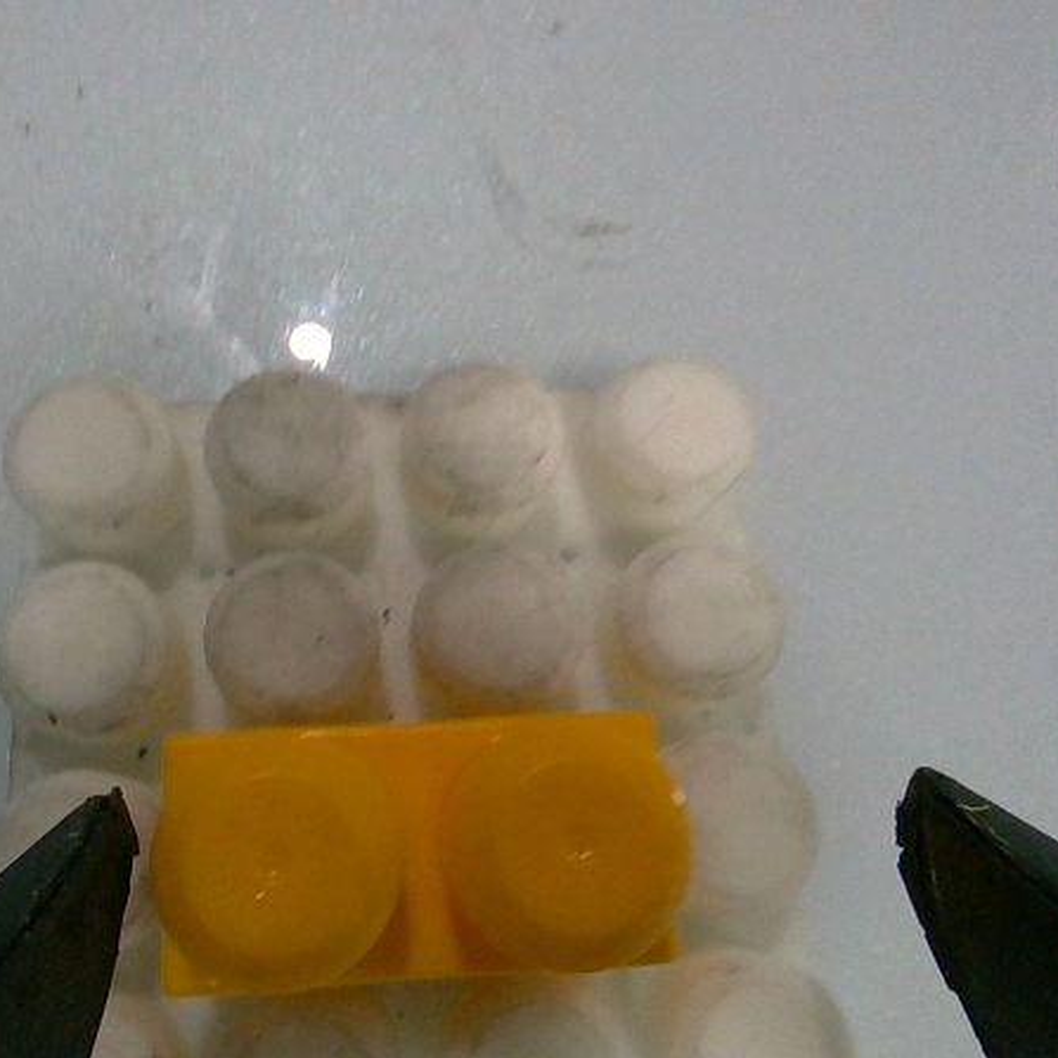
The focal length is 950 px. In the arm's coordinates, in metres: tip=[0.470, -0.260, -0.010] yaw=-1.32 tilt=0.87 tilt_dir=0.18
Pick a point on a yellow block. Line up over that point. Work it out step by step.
Yellow block: at (476, 846)
Going straight down, the gripper lands at: (482, 783)
Gap right in the picture: about -0.001 m
Gap up in the picture: about -0.007 m
Picture right, in the arm's axes = (cos(yaw), sin(yaw)) = (cos(-1.32), sin(-1.32)) = (0.248, -0.969)
Picture up, in the arm's axes = (-sin(yaw), cos(yaw)) = (0.969, 0.248)
Move = gap right * picture right + gap up * picture up = -0.001 * (0.248, -0.969) + (-0.007) * (0.969, 0.248) = (-0.007, -0.001) m
Target = tip + move = (0.470, -0.260) + (-0.007, -0.001) = (0.463, -0.261) m
Length of the move = sqrt((-0.007)^2 + (-0.001)^2) = 0.007 m
Lined up already (within 0.02 m)? 0.007 < 0.02, so yes
